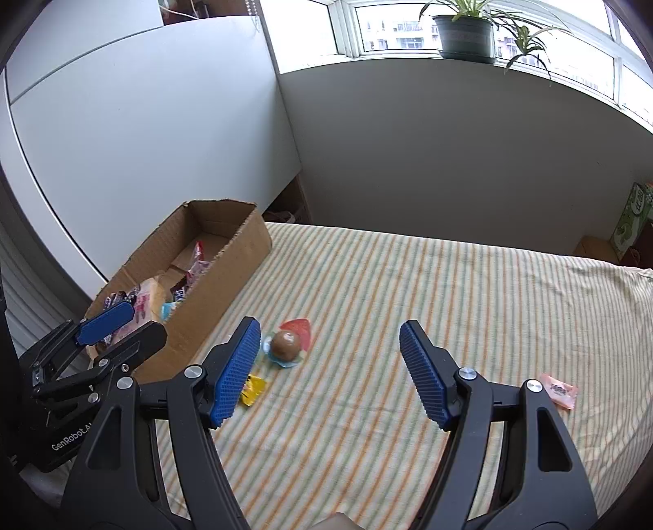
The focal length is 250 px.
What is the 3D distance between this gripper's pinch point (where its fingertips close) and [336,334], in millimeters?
93

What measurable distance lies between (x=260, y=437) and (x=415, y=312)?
0.17 meters

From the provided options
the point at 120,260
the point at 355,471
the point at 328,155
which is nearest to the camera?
the point at 355,471

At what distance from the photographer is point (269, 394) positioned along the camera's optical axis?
185 millimetres

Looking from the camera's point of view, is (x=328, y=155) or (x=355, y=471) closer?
(x=355, y=471)

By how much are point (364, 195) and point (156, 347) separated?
70.4cm

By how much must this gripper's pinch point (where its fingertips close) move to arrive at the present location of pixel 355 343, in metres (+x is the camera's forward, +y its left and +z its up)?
(0.077, -0.023, -0.038)

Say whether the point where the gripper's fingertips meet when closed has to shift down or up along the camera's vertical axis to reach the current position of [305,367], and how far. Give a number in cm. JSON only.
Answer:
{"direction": "down", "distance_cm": 5.7}

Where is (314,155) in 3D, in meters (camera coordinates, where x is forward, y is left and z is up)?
(0.707, 0.041, 0.304)

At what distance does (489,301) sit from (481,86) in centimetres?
50.9

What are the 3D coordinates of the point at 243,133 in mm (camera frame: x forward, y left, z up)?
(506, 193, 286)

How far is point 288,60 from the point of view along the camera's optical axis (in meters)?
0.56

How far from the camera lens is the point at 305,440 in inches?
6.02

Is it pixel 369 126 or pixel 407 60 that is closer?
pixel 407 60

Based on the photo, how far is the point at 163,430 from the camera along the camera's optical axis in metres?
0.16

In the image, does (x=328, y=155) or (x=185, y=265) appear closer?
(x=185, y=265)

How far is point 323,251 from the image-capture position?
289 mm

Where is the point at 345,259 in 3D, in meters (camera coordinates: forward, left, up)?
(0.275, -0.019, -0.002)

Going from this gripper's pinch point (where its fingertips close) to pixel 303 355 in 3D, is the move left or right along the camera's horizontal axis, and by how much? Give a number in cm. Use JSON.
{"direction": "left", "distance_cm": 2.3}

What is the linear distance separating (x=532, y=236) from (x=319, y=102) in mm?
740

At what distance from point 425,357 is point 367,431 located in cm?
11.5

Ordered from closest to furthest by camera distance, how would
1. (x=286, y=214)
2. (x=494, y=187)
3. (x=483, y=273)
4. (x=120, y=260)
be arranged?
(x=483, y=273) < (x=120, y=260) < (x=494, y=187) < (x=286, y=214)

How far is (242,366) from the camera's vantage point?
0.296 ft

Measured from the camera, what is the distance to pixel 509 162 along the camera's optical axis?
0.48 meters

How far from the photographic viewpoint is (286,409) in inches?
6.86

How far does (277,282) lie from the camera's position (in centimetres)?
27.2

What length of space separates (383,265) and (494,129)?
503mm
